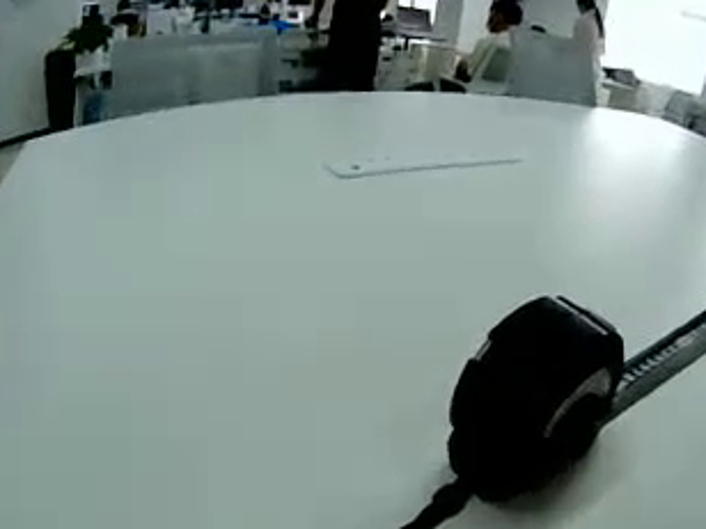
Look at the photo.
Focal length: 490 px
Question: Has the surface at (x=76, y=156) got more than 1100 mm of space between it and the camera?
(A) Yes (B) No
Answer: (B)

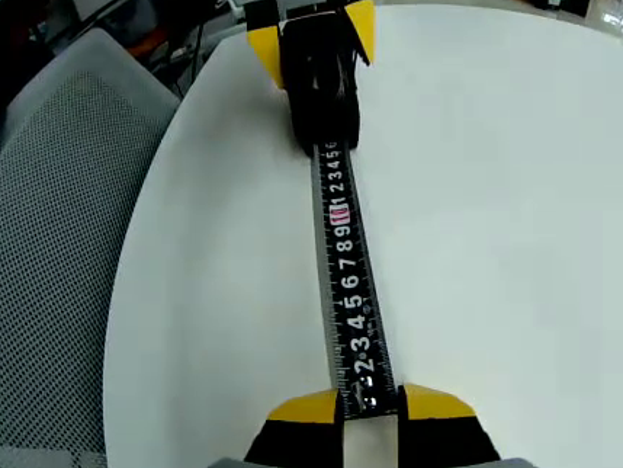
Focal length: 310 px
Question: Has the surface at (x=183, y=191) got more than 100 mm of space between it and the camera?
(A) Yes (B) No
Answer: (A)

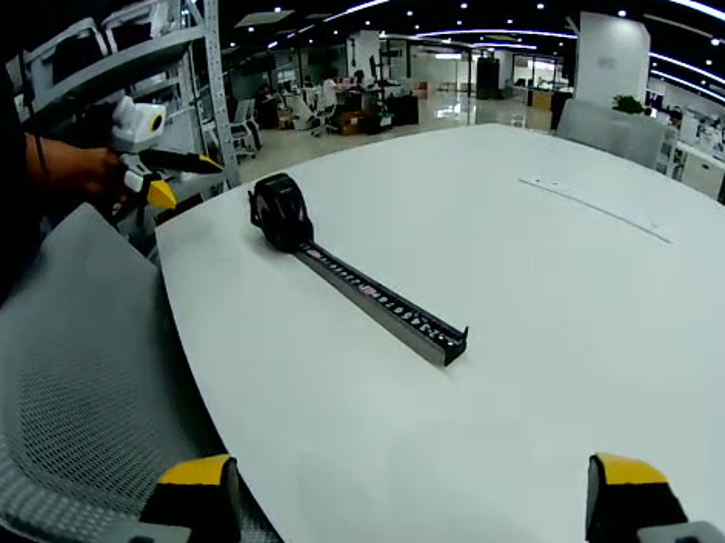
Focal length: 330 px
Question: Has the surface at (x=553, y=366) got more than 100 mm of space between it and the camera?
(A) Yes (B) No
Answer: (A)

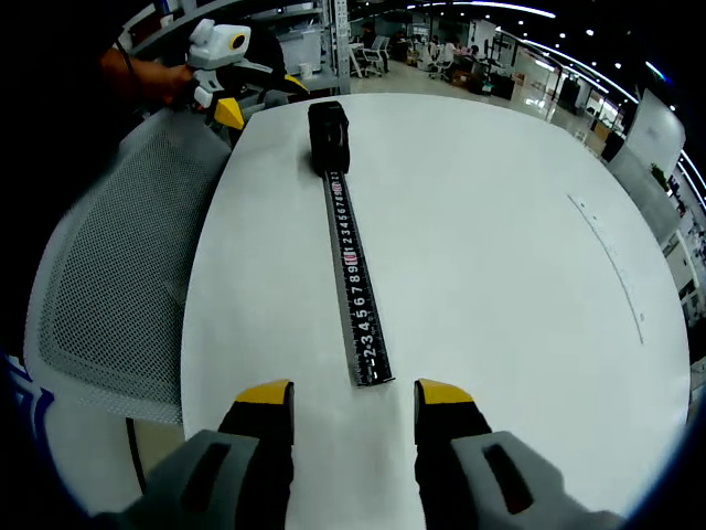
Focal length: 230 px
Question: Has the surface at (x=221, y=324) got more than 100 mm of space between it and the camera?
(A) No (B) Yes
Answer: (B)

